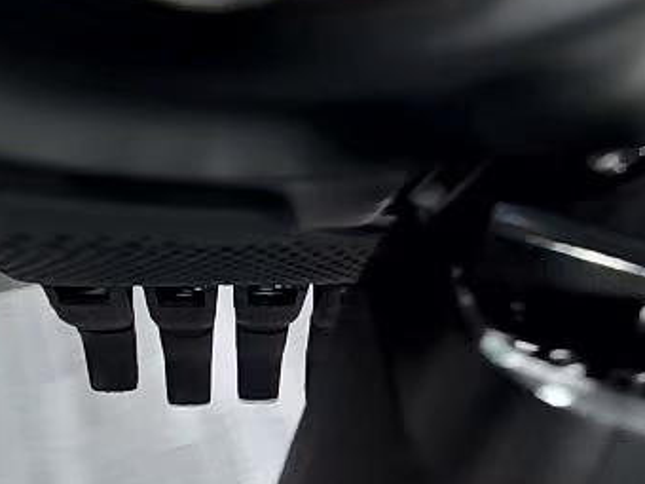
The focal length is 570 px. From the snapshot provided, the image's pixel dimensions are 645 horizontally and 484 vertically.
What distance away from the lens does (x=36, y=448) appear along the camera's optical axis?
581 millimetres

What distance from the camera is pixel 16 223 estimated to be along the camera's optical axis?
0.212 ft

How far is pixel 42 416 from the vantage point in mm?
597

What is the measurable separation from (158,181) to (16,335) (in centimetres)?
66.7

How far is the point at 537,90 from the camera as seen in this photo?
2.29 inches

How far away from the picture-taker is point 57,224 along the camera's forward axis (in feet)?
0.21

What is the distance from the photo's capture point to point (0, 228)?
0.07 m

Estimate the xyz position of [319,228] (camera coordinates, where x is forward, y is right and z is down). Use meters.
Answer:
(0.073, -0.001, -0.001)

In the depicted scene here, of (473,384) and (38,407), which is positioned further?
(38,407)

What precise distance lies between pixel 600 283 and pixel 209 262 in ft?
0.16

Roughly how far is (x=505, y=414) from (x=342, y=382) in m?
0.02

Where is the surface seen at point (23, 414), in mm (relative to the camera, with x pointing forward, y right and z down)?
(593, -337, 191)

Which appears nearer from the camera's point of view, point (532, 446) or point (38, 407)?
point (532, 446)

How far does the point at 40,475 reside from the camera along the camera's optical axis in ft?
1.87

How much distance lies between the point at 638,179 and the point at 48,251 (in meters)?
0.07

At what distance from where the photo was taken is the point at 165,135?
0.197ft

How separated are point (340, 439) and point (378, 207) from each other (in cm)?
2.8

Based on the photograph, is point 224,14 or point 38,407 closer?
point 224,14

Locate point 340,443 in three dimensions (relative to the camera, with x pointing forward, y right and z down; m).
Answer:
(0.070, 0.002, 0.025)

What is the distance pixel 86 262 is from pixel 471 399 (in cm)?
5.4

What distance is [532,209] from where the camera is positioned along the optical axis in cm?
6.3
